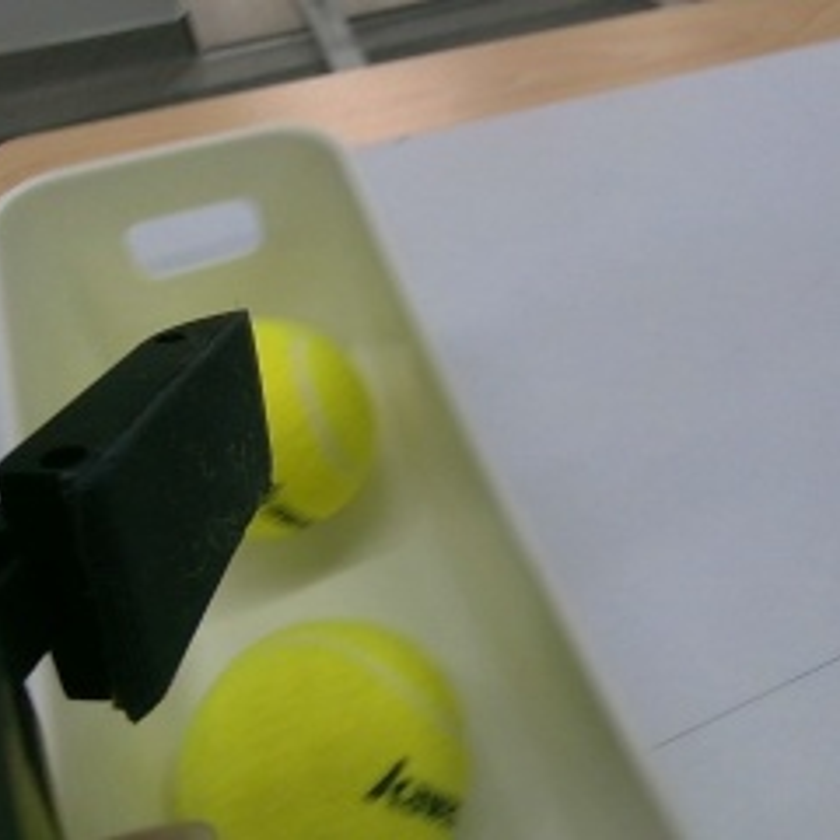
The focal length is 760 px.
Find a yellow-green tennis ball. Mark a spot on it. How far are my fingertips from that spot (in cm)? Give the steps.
Where the fingertips would meet: at (558, 387), depth ≈ 10.8 cm
Yellow-green tennis ball: at (320, 757), depth ≈ 17.1 cm
Forward = object depth - fingertip depth = 17.1 - 10.8 = 6.3 cm
Right of the fingertips ≈ -5.1 cm
Down from the fingertips ≈ 8.1 cm
Distance = √(forward² + right² + down²) = √(6.3² + (-5.1)² + 8.1²) = 11.5 cm
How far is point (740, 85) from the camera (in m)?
0.418
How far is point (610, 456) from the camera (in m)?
0.277
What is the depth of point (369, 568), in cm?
24.2
